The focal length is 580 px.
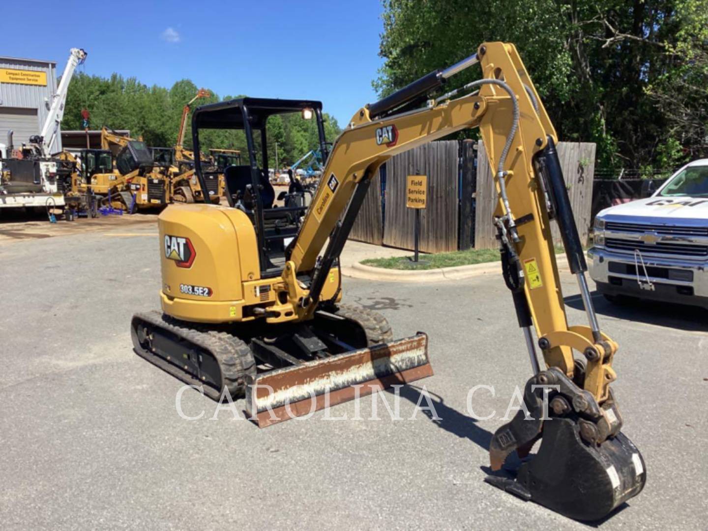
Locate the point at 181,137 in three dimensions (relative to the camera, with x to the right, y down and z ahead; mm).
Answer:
(-9408, -6965, 31766)

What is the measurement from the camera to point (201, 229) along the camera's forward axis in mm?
5406

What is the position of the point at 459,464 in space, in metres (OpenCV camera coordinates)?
(0.75, 1.41, 4.11)

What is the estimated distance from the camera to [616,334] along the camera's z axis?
24.2 feet

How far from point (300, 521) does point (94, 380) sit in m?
3.32

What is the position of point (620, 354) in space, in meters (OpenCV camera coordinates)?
(3.00, 1.00, 6.55)

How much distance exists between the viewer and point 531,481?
3.61m

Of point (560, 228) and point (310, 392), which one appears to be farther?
point (310, 392)

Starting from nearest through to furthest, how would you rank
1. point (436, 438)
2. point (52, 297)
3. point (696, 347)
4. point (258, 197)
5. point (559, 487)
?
1. point (559, 487)
2. point (436, 438)
3. point (258, 197)
4. point (696, 347)
5. point (52, 297)

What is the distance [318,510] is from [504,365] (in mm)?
3174

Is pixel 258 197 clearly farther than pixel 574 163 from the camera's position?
No

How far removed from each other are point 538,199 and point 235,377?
297cm

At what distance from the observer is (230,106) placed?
18.2 feet

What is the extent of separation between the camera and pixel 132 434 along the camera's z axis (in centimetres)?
462

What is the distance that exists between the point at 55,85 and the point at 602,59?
1170 inches

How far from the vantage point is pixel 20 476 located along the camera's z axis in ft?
13.1

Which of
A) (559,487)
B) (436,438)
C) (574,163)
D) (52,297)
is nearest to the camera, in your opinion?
(559,487)

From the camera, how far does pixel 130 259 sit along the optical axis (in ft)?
43.2

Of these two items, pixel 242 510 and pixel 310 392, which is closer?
pixel 242 510

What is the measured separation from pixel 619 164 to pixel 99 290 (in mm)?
18188

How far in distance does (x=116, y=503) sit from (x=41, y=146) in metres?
25.0

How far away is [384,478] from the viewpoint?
3928 mm

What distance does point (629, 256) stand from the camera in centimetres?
805
